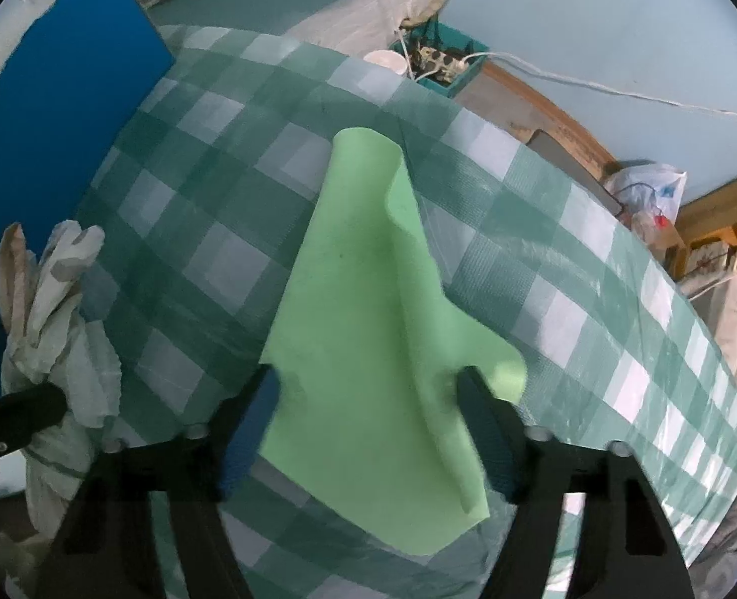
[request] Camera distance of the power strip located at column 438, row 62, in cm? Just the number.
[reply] 80.1
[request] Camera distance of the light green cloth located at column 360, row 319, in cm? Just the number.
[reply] 11.8
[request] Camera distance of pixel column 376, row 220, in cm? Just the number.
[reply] 12.1
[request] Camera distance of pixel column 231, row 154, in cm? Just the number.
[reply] 13.0
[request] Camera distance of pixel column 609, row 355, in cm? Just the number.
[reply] 12.0
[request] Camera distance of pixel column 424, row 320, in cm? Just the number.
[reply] 10.9
